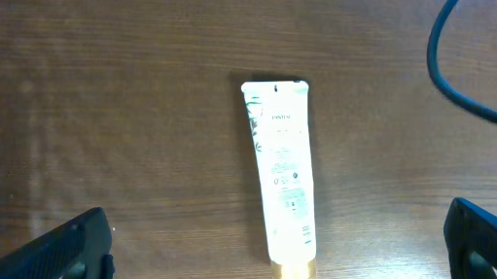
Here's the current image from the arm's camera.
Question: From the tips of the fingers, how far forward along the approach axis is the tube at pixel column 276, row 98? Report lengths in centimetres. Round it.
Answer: 24

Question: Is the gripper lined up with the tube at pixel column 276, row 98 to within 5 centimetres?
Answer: no

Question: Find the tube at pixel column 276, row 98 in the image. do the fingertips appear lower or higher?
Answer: lower

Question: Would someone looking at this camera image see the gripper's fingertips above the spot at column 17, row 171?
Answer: no

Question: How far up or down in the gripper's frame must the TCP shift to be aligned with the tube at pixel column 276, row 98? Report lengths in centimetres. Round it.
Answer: 6 down

